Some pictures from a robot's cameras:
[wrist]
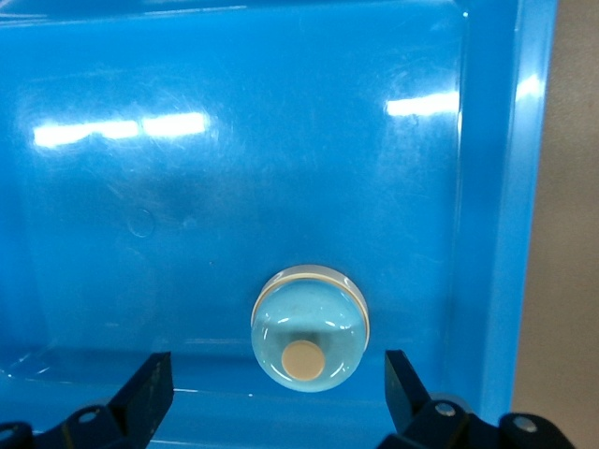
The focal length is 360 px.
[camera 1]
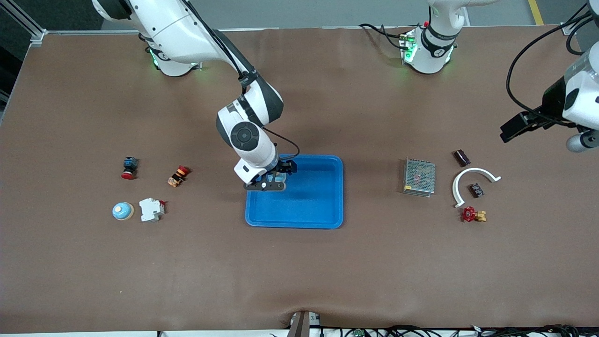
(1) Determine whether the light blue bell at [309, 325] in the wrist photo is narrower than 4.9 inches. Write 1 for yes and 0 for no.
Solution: 1
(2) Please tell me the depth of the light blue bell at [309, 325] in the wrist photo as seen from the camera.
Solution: 6.7 inches.
